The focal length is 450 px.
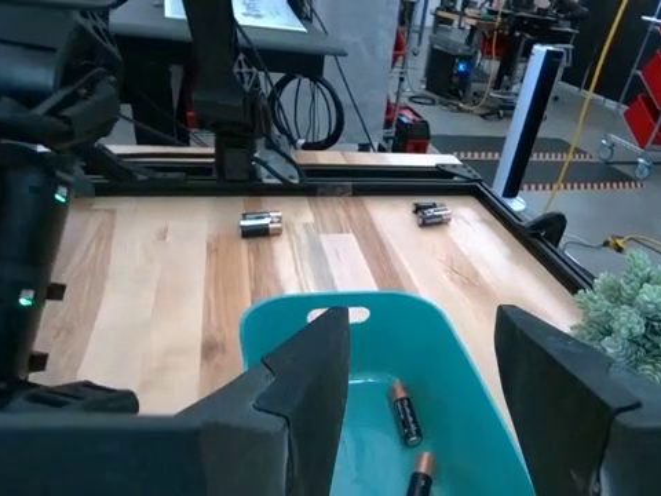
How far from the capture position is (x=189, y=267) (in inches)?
18.84

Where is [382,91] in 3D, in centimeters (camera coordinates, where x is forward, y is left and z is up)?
(228.8, -27.0, 80.4)

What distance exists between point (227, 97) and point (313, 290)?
255 millimetres

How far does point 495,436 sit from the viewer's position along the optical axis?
0.246 meters

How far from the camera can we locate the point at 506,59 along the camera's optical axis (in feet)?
14.029

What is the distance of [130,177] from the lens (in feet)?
1.942

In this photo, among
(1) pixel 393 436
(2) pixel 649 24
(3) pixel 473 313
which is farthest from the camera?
(2) pixel 649 24

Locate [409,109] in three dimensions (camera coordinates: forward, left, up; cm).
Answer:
(283.6, -51.2, 88.8)

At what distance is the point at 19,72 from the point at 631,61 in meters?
4.474

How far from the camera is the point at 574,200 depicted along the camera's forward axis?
109.63 inches

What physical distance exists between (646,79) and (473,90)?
5.714 feet

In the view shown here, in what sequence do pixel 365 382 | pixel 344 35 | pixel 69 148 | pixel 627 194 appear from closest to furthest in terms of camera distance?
1. pixel 69 148
2. pixel 365 382
3. pixel 344 35
4. pixel 627 194

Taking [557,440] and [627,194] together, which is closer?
[557,440]

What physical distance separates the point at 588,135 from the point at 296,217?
4.277 m

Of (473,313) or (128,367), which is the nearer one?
(128,367)

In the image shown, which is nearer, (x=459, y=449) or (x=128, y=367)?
(x=459, y=449)

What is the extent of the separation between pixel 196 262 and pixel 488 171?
2809 millimetres

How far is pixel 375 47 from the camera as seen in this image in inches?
85.03

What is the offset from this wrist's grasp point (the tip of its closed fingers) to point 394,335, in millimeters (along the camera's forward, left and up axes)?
(239, -29, -49)

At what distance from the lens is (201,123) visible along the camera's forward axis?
57.4cm

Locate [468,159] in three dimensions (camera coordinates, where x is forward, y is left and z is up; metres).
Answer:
(3.139, -0.999, 0.640)

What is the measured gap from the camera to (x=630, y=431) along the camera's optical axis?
52mm

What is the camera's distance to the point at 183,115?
973mm

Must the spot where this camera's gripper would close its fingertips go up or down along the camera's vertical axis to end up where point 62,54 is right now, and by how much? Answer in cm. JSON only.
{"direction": "up", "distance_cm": 11.9}

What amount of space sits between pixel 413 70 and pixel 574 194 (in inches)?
103.53

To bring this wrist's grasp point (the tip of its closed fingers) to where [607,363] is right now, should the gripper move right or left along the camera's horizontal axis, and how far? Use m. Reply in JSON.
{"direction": "right", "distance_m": 0.024}

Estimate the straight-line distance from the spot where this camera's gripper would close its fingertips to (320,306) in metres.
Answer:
0.228
